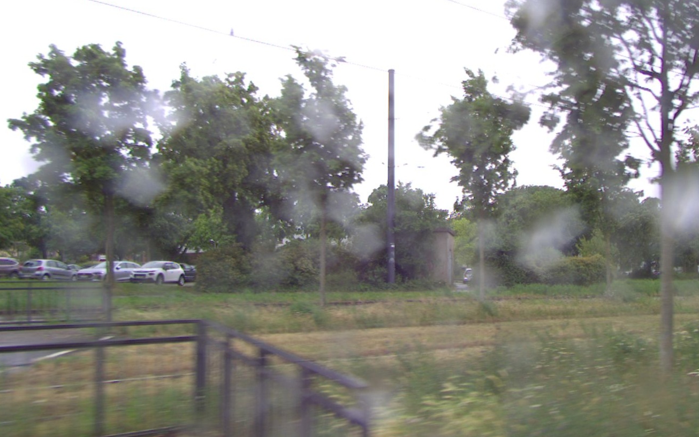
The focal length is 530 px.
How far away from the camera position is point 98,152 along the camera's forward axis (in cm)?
2123

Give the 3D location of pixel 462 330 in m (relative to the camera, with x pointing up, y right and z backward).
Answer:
(-2.17, 2.28, -10.34)

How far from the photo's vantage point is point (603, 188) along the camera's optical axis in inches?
747

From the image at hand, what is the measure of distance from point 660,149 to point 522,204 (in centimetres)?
5233

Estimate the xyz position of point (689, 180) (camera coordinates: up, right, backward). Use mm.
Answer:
(1524, 14176, -21205)

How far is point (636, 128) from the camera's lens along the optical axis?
552 centimetres

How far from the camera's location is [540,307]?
49.9ft

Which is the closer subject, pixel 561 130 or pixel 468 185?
pixel 561 130

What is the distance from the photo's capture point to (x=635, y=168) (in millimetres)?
5553

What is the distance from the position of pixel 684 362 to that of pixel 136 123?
22.1 m

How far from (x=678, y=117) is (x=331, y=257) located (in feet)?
76.5

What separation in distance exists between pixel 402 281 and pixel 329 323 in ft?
53.8

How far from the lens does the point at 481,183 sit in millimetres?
16615

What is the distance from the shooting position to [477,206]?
1675cm

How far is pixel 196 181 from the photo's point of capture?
2155 centimetres

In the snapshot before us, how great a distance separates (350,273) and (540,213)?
34.0 metres

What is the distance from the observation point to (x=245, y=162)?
25379 mm

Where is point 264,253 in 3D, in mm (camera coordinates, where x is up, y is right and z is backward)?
(-1655, -4101, -25811)

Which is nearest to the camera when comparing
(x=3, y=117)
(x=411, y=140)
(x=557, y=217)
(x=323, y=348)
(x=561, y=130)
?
(x=561, y=130)

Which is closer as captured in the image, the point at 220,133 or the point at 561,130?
the point at 561,130

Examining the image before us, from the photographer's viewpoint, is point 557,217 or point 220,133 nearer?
point 220,133

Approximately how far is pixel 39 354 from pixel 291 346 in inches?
146

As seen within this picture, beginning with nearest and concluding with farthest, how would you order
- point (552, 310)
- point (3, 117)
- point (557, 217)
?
point (552, 310) < point (3, 117) < point (557, 217)
